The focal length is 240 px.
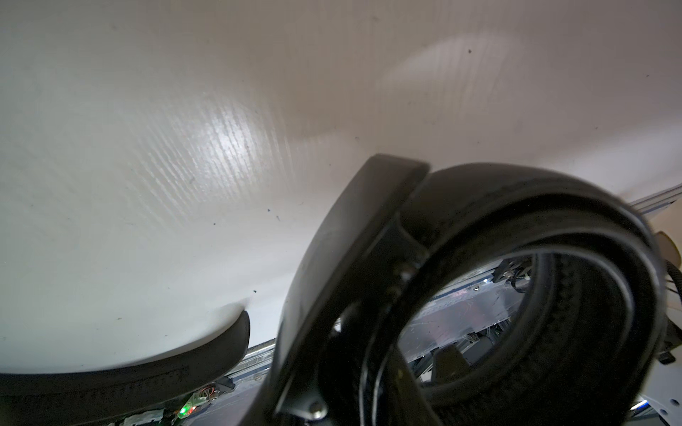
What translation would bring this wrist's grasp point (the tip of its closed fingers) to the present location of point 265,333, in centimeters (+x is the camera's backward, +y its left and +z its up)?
(-16.5, 8.1, -7.5)

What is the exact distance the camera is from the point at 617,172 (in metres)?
0.260

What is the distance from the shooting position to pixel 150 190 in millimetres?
109

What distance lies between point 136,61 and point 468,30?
129 millimetres

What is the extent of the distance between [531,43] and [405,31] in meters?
0.073

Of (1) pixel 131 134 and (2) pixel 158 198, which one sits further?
(2) pixel 158 198

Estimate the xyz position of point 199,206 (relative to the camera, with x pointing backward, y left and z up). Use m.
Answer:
(-0.123, 0.072, 0.002)

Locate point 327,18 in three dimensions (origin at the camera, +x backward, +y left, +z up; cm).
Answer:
(-8.5, 0.4, 6.5)

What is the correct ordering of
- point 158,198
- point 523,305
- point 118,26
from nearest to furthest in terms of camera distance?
point 118,26 → point 158,198 → point 523,305

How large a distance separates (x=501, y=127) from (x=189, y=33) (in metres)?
0.171

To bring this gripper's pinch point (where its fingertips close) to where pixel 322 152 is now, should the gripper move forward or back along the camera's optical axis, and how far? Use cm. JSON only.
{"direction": "forward", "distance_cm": 2.8}

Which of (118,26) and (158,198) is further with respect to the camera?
(158,198)

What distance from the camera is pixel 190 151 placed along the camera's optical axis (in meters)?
0.102

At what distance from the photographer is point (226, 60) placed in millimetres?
84

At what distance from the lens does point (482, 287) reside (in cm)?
39.7

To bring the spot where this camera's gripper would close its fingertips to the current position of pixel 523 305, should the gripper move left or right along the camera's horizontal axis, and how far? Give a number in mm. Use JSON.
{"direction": "right", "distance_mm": 105}

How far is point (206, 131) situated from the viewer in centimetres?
9.8

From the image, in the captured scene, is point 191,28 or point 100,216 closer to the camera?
point 191,28

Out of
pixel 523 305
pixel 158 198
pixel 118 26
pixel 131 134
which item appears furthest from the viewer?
pixel 523 305

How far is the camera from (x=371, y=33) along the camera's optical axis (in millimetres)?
93

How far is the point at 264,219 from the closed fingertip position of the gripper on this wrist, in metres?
0.080

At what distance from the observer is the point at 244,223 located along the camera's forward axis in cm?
14.0

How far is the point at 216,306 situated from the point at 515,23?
25.2 cm

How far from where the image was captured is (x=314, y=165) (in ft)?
0.420

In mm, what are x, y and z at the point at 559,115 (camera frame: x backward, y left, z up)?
(-163, -150, 62)

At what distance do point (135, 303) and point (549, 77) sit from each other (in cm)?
29.0
